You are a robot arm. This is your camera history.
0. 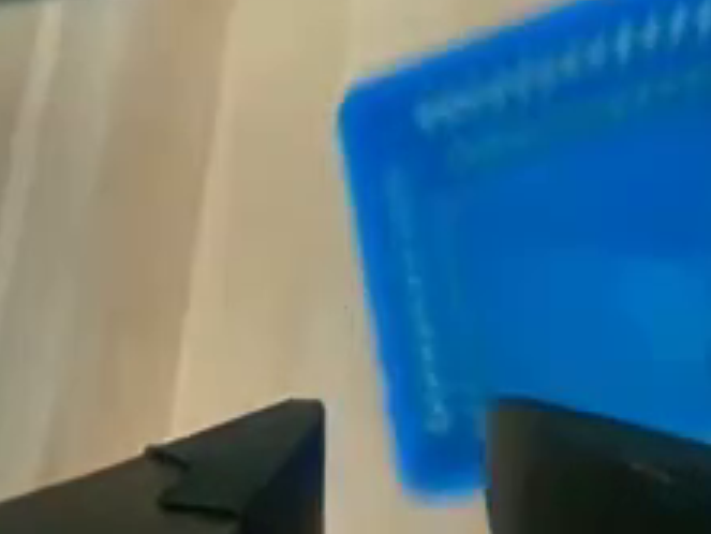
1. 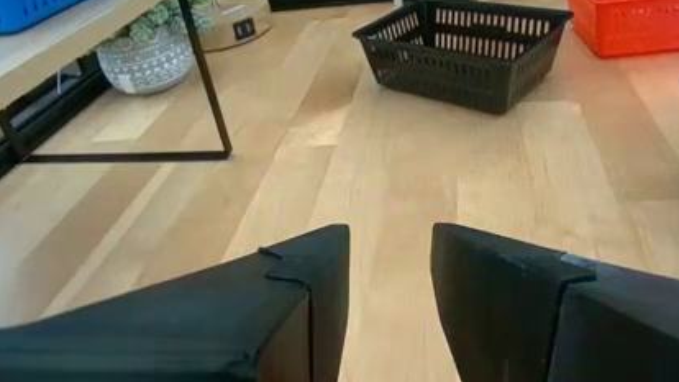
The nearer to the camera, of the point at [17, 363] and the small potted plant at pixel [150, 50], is the point at [17, 363].
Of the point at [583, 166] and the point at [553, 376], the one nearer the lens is the point at [553, 376].
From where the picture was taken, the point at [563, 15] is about 48.1 cm away.
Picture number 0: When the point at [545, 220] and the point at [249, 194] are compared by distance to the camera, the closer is the point at [545, 220].
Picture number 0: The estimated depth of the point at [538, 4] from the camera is 37.4 cm.
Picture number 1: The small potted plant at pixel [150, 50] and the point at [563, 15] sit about 43.5 cm from each other.
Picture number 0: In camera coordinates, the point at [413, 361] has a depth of 28.6 cm.
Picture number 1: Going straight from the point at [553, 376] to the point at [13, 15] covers 31.2 cm.
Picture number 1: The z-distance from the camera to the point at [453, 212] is 37.1 cm.
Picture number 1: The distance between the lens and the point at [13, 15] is 27.5 cm.
